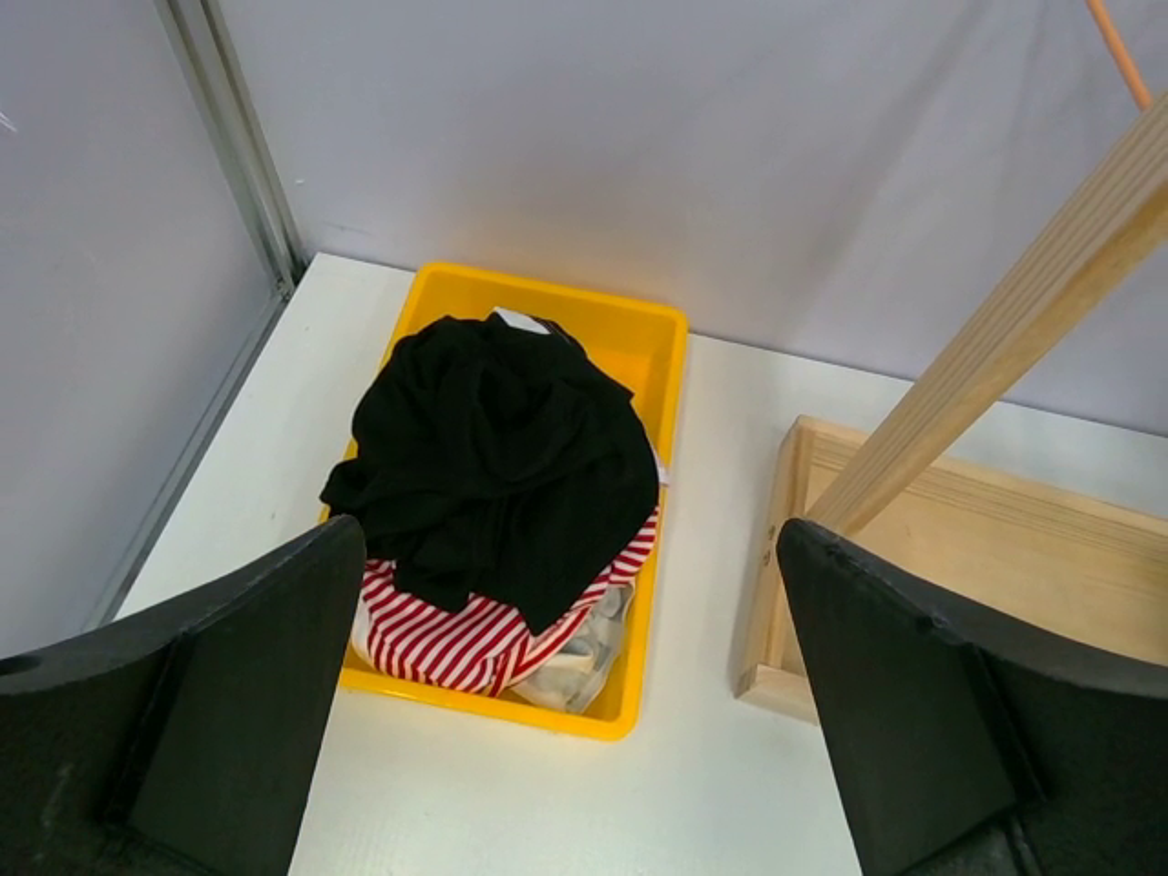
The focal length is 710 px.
Question: Suppose the yellow bin at [634, 338] doesn't move. Would the black garment at [500, 475] have to travel farther from the camera or closer to the camera to reach it?
Answer: farther

Question: Is the black garment at [500, 475] wider than a width of 0.084 metres? Reply YES or NO.
Answer: YES

Question: vertically in the picture, does the red-and-white striped cloth at [480, 648] go down or up to reach the yellow bin at [634, 338]?
Answer: up

Question: Seen from the camera, does the yellow bin at [634, 338] have to move closer or farther to get over to the red-and-white striped cloth at [480, 648]?
Answer: closer

